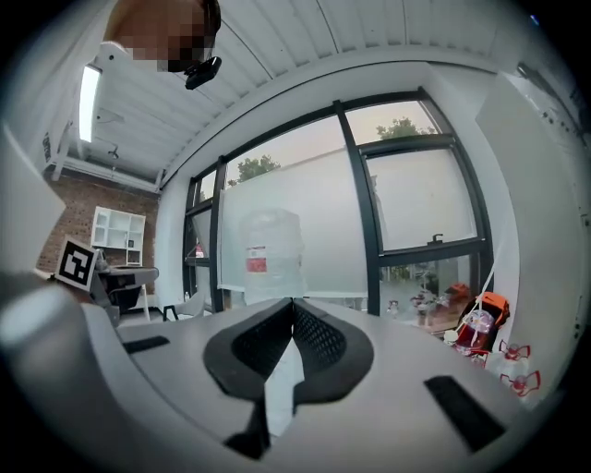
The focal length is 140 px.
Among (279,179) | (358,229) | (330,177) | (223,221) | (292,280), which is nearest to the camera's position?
(292,280)

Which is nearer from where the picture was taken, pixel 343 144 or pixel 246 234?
pixel 246 234

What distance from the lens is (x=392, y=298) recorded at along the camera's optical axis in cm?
81.1

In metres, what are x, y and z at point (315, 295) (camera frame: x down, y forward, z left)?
(0.508, 1.044, -0.158)

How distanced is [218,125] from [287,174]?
3.781ft

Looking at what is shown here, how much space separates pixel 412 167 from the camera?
802mm

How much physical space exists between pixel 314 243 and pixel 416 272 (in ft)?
2.607

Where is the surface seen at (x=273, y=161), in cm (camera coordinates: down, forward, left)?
(-78.2, 144.3, 24.1)

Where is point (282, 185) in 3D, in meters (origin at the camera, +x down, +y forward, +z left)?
(-0.450, 1.312, 0.130)

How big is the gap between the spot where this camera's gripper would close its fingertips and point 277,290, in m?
0.443

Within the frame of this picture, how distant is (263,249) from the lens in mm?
522

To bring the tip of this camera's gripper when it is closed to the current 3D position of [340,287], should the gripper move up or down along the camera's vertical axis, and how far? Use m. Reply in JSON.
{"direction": "down", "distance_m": 0.367}

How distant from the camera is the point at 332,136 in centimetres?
116.4

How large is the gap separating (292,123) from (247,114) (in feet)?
1.729

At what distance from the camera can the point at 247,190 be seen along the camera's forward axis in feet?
4.996

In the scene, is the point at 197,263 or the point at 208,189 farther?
the point at 208,189

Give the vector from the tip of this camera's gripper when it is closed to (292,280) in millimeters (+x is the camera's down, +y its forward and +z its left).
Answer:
(139, 422, 6)

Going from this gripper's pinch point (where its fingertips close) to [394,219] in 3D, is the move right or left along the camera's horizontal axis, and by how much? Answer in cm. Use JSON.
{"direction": "right", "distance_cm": 69.2}

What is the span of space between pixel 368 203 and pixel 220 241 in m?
1.666

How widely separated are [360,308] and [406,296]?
346mm

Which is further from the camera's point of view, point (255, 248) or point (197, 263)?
point (197, 263)

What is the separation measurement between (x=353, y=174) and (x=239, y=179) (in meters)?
1.376

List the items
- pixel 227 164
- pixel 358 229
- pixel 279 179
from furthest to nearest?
1. pixel 227 164
2. pixel 279 179
3. pixel 358 229

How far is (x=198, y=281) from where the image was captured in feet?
6.332

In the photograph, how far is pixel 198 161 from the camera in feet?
6.020

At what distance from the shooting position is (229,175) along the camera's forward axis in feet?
5.866

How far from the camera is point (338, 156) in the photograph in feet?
3.576
